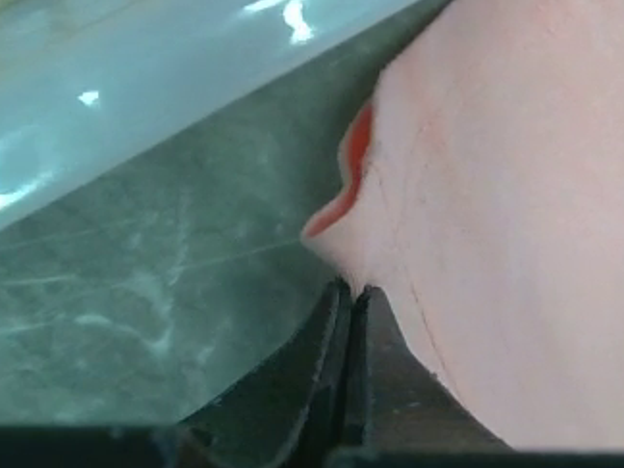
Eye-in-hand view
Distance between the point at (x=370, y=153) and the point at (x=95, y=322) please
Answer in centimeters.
8.3 cm
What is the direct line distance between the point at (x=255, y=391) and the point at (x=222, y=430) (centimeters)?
1.3 cm
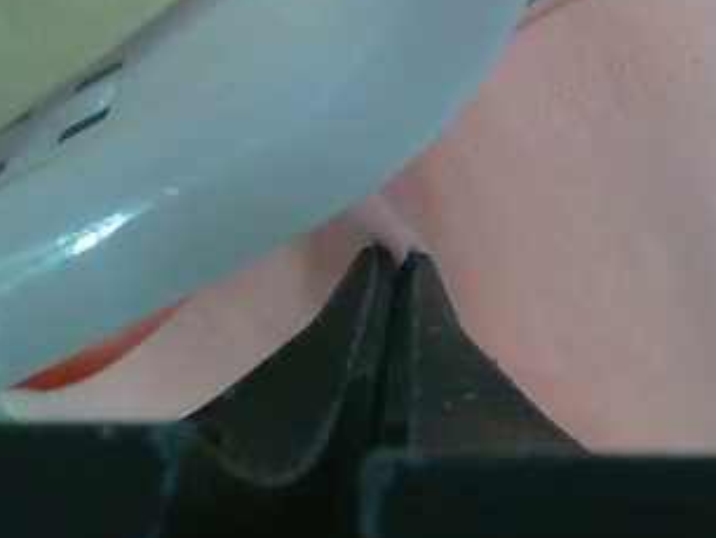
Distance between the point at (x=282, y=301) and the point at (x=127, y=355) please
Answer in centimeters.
3.4 cm
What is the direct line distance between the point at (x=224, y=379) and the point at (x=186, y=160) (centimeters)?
12.3 cm
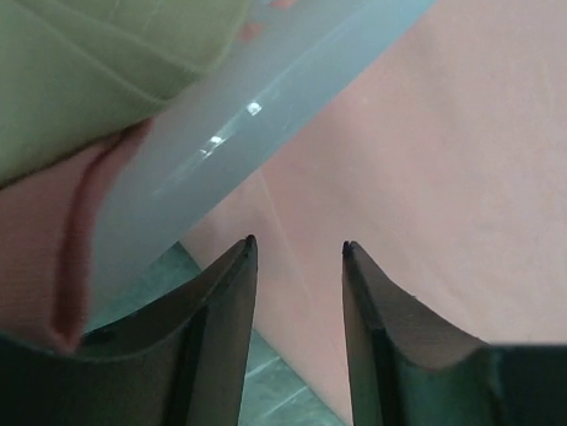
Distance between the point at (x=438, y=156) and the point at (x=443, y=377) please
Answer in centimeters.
22.8 cm
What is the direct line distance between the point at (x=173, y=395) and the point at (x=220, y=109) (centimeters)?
4.9 cm
